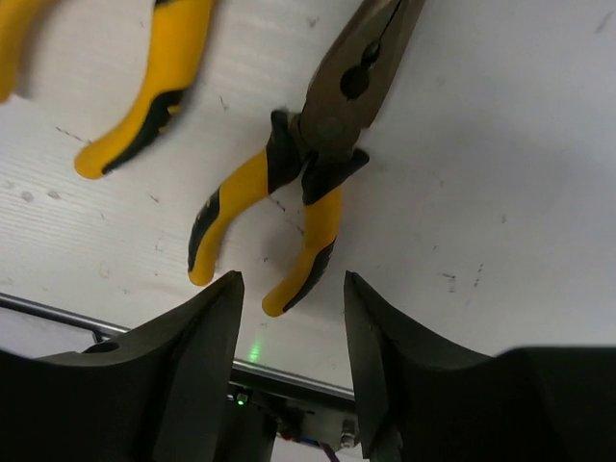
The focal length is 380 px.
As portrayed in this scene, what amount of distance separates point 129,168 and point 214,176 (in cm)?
3.6

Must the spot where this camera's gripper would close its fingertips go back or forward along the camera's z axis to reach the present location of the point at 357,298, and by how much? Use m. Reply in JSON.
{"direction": "back", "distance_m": 0.037}

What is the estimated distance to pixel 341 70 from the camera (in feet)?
0.34

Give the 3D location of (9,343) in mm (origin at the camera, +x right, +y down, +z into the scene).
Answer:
(-229, 81, 285)

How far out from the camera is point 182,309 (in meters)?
0.10

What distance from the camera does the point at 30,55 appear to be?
0.12 m

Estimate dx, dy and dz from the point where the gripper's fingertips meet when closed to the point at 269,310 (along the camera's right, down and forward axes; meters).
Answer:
(-0.012, 0.019, 0.032)

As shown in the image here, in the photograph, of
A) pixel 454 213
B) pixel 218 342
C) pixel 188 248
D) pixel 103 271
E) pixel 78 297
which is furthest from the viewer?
pixel 78 297

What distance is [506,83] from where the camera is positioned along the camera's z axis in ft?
0.35

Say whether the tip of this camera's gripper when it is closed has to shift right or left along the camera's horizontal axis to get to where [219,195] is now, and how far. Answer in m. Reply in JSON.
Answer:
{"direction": "left", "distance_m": 0.027}

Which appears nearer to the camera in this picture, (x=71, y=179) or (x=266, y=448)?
(x=71, y=179)

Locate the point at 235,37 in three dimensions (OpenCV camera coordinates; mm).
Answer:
(-22, -59, 110)

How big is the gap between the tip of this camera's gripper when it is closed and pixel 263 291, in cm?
5.1

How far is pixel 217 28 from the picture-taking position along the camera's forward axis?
109mm

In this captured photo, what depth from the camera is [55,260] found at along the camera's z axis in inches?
8.14

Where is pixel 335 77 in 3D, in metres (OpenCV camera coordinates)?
(0.008, -0.045, 0.106)

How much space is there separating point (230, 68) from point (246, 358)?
191 mm

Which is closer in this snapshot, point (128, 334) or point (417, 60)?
point (128, 334)

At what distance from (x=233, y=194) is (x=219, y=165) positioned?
1.5 centimetres

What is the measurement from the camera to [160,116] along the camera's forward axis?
0.12m

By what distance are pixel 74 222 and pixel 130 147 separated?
0.08 metres

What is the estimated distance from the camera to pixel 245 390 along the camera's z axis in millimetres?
259

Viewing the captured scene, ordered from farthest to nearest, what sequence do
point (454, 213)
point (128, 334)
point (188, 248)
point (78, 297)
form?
1. point (78, 297)
2. point (188, 248)
3. point (454, 213)
4. point (128, 334)

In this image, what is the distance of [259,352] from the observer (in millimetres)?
244

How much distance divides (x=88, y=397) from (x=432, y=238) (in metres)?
0.13

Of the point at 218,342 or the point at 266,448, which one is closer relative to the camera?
the point at 218,342

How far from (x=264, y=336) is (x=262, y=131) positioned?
0.452ft
